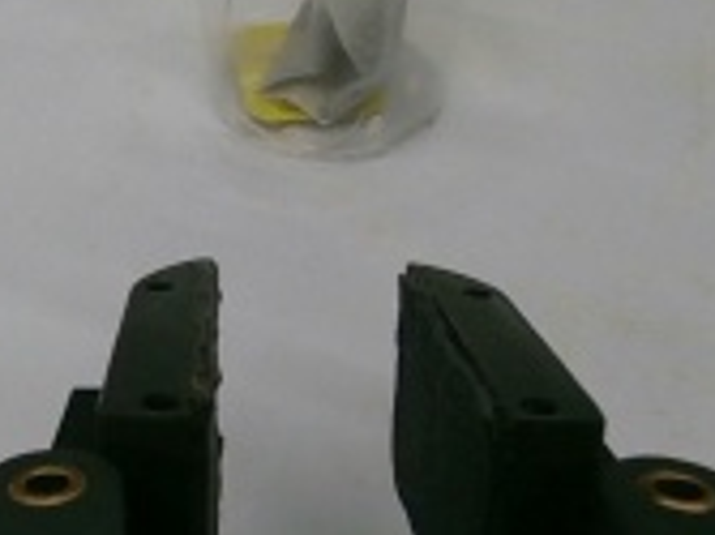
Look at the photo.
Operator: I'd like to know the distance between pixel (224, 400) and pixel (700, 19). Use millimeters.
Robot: Close to 145 mm.
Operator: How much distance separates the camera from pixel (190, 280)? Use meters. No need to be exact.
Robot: I'd estimate 0.10 m.
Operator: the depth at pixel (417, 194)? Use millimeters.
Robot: Estimated at 177 mm.
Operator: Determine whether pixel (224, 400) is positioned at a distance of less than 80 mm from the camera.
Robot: no
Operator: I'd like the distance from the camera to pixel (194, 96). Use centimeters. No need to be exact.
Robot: Maybe 19 cm.
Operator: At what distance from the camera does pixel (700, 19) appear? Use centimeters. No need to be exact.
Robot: Approximately 22 cm.
